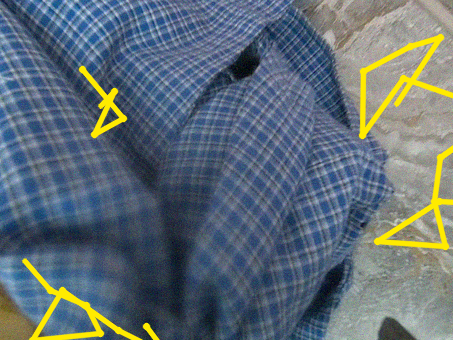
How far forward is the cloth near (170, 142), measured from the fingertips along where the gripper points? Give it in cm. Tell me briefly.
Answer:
6.2 cm or so.
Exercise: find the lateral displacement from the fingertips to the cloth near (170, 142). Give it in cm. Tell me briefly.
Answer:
Looks like 3.5 cm left.
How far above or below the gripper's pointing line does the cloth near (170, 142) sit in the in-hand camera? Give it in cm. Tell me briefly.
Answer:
3.9 cm up in the tool frame.
